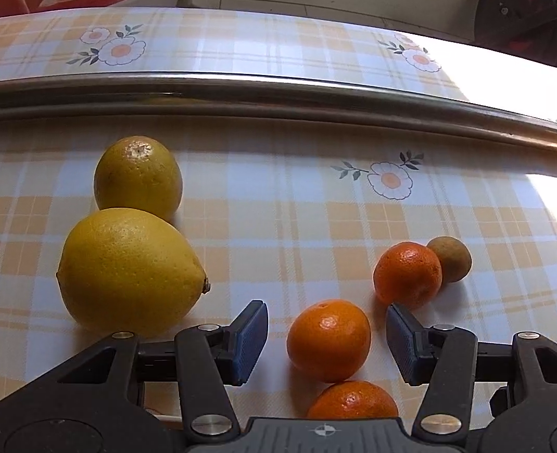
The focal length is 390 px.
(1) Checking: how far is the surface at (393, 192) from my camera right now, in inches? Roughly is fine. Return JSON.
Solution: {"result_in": 9}
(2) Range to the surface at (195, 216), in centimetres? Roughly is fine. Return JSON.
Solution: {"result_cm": 21}
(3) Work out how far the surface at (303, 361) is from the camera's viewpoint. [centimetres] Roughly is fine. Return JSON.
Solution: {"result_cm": 16}
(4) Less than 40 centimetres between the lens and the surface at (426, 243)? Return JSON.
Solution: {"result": true}
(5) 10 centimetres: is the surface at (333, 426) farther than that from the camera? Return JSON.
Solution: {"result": false}
